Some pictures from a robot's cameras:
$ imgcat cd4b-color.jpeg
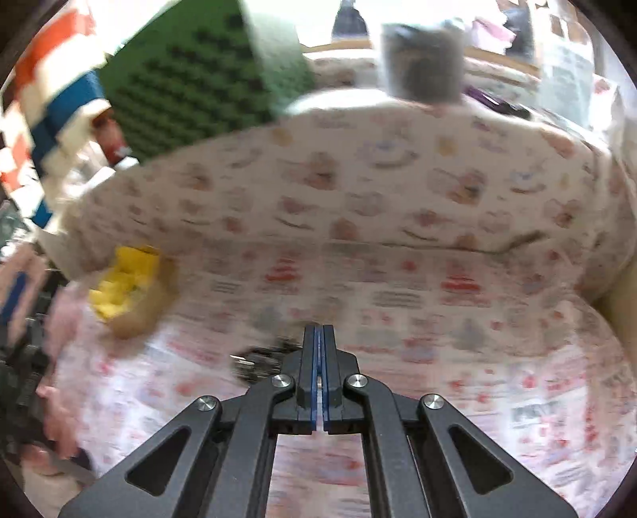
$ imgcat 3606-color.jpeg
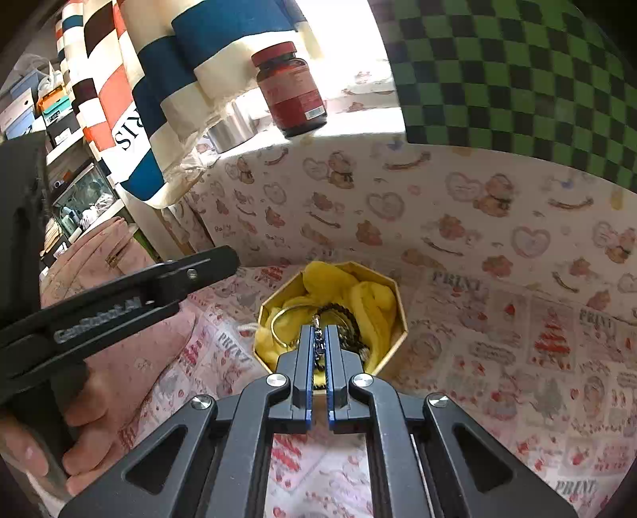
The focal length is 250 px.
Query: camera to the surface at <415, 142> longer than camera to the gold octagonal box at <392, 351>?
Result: no
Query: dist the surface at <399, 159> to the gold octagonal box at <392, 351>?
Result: 138 mm or so.
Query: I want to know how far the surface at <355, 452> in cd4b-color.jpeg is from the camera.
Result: The camera is 126 mm from the surface at <355, 452> in cd4b-color.jpeg.
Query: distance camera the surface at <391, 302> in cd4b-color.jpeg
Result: Looks like 200 mm.
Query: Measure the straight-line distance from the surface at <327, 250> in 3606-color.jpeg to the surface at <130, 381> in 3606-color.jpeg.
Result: Best guess: 294 mm.
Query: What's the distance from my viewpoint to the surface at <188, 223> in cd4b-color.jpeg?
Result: Depth: 290 mm.
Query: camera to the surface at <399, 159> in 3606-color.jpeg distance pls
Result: Around 164 mm.
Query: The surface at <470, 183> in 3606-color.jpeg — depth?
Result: About 144 mm from the camera.
